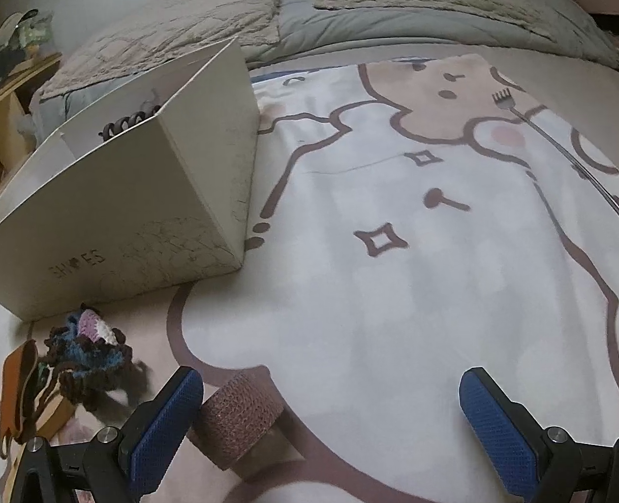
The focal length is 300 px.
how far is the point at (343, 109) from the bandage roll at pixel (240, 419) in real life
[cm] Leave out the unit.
32.4
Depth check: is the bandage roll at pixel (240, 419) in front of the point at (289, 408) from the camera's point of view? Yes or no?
Yes
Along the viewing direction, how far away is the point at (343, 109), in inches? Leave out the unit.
12.7
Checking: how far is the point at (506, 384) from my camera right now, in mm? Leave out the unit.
112
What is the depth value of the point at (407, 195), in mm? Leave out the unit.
209
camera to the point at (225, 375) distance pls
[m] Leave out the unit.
0.146
